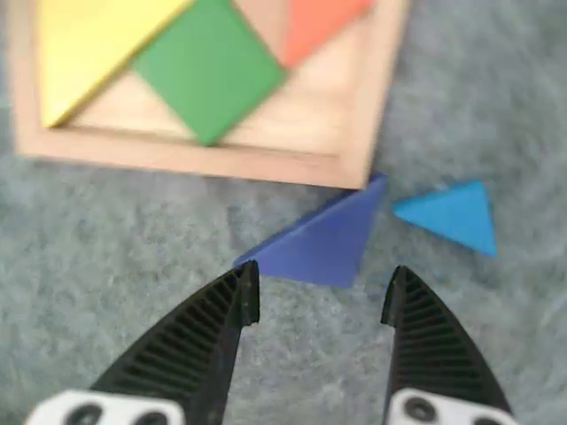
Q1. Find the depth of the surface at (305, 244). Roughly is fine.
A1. Looks like 16 centimeters.

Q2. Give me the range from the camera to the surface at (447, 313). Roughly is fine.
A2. Around 10 centimeters.

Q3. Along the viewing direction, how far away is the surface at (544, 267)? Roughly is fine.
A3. 17 centimeters.

